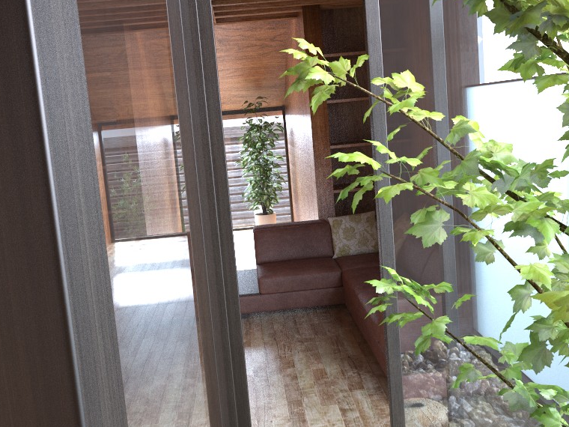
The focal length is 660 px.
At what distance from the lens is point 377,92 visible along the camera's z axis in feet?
7.27

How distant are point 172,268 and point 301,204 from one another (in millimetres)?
6254

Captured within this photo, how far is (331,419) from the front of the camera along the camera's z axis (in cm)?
320

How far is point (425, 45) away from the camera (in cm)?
222

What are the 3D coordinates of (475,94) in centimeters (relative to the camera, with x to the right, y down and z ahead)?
(65, -40, 226)

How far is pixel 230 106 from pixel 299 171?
1.77 m

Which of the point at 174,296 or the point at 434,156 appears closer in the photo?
the point at 174,296

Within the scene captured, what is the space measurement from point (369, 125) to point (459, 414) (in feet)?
12.8

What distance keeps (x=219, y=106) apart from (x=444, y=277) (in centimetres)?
98

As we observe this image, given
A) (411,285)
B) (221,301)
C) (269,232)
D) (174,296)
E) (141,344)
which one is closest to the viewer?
(141,344)

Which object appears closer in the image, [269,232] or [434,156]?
[434,156]

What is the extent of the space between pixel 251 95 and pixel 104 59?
25.1 ft

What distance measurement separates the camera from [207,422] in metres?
1.43

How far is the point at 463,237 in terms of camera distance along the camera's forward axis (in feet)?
4.02

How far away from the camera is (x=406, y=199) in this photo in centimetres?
230

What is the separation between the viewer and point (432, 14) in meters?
2.21

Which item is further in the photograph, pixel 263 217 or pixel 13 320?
pixel 263 217

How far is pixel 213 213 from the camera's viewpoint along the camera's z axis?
7.15 ft

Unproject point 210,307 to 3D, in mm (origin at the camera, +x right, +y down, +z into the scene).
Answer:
(-205, 258, 1827)

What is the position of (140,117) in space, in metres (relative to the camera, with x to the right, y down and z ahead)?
(-0.18, -0.12, 0.84)

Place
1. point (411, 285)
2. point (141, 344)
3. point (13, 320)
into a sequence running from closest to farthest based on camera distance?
point (13, 320)
point (141, 344)
point (411, 285)

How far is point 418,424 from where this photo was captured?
7.93 ft

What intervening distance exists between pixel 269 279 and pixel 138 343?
4.16m
